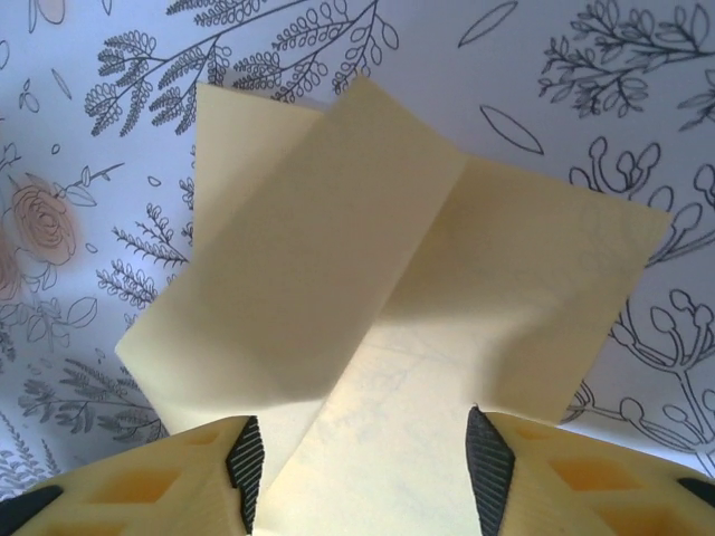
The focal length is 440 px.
Prompt: camera to the sheet at (380, 290) distance pls
Answer in a sentence.
Response: The depth is 9.5 cm.

Prompt: How distant is the sheet at (380, 290) from the spot at pixel (476, 133)? Tell me briefly.
Response: About 3.7 cm.

Prompt: Measure the straight-line distance from the spot at pixel (568, 184) to the spot at pixel (677, 345). Tell me briefly.
Response: 3.8 cm or so.

Prompt: Let me know the depth of the spot at pixel (568, 184). Tell me briefly.
Response: 8.0 cm or so.

Prompt: Calculate the distance from the spot at pixel (188, 174) to the spot at pixel (683, 68). Tell me briefly.
Response: Estimated: 10.4 cm.

Prompt: Which is nearest the camera out of the spot at pixel (677, 345) and the spot at pixel (188, 174)? Tell me briefly.
Response: Going with the spot at pixel (677, 345).

